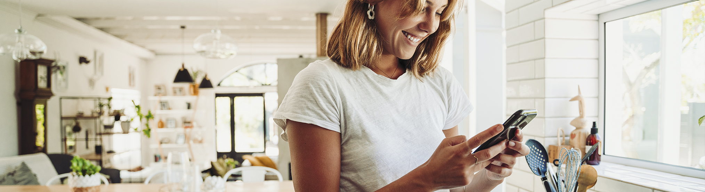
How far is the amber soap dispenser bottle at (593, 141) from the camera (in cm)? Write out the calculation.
Opposite edges: (593, 121), (592, 165)
Actual span ≈ 17.9 cm
Apparent span = √((593 − 592)² + (165 − 121)²) = 44 px
Focal length ≈ 380 px
Distance from the camera = focal length × actual span / apparent span = 380 × 17.9 / 44 = 154.6 cm
